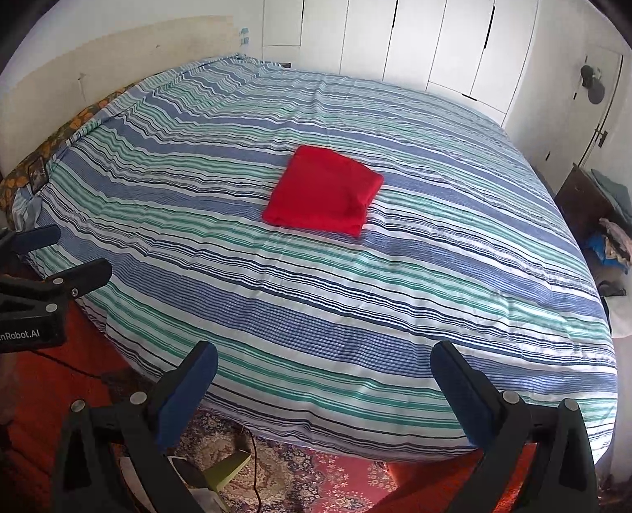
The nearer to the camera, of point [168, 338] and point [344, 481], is point [168, 338].
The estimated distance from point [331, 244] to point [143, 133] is 740 millimetres.
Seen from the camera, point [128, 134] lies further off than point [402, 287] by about 266 millimetres.
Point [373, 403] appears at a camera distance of 204 millimetres.
